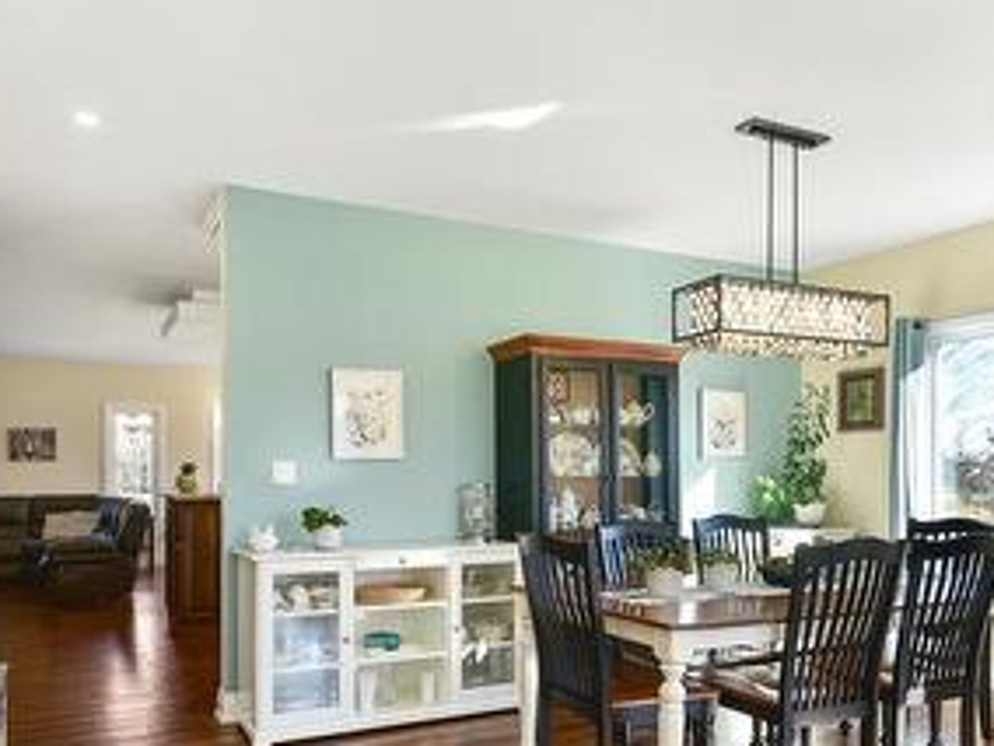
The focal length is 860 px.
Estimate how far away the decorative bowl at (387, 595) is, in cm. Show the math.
Opposite edges: (356, 596), (427, 594)
Actual span ≈ 34.8 cm
Span in pixels = √((427 - 356)² + (596 - 594)²) = 71 px
Depth = focal length × actual span / span in pixels = 860 × 34.8 / 71 = 421.5 cm
